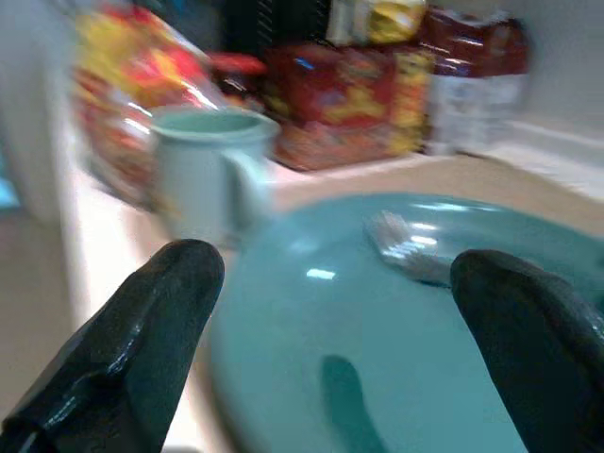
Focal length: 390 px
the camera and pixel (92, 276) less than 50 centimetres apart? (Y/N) Y.
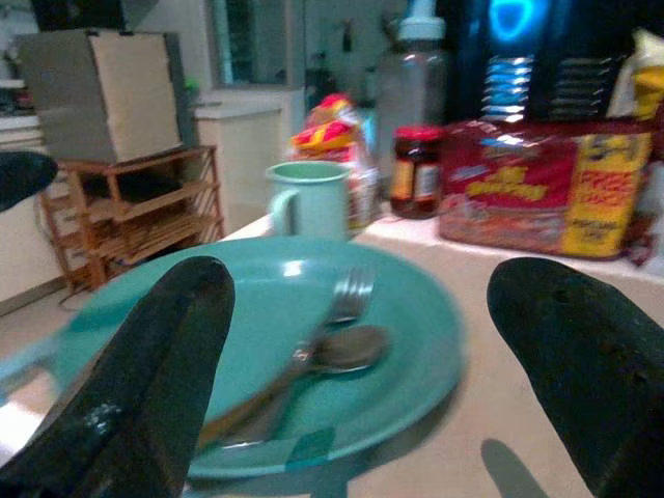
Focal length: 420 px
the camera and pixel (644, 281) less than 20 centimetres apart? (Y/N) N.
